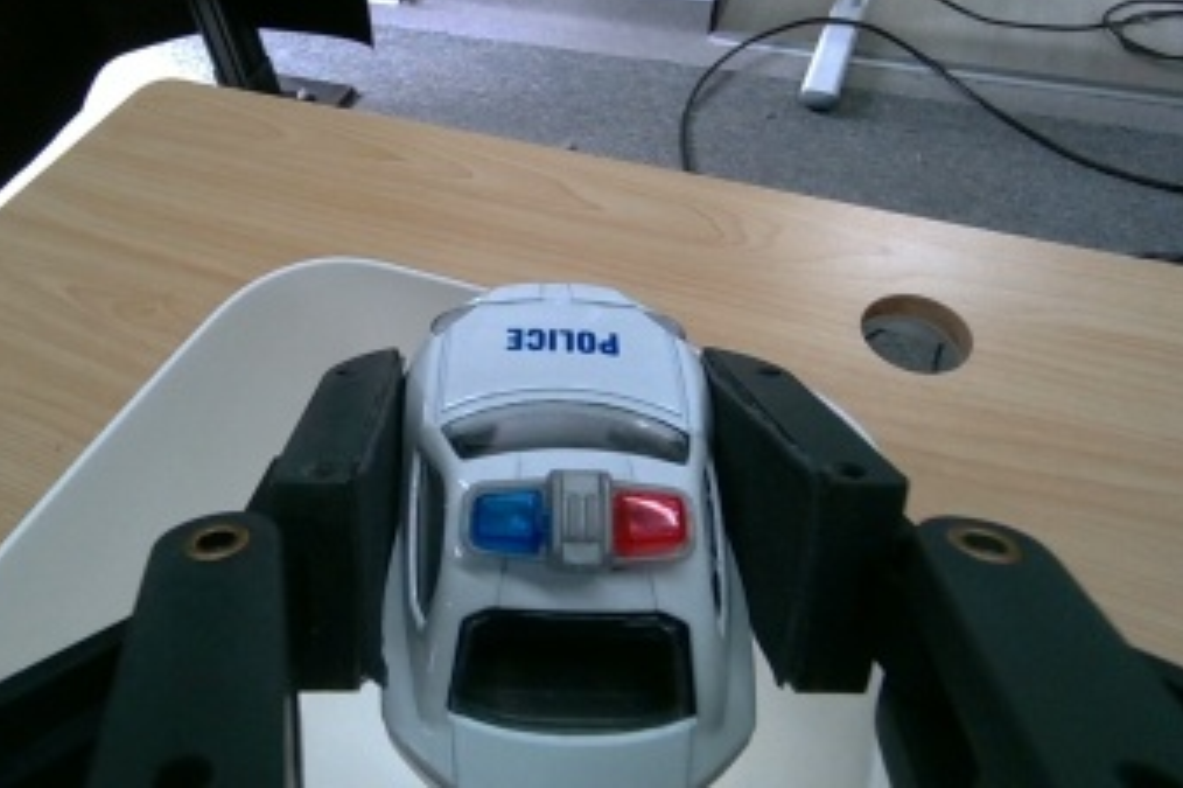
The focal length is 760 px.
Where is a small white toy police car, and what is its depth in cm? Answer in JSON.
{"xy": [565, 621], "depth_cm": 7.7}
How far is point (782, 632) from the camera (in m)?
0.076
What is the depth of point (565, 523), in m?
0.075
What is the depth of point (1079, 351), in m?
0.351
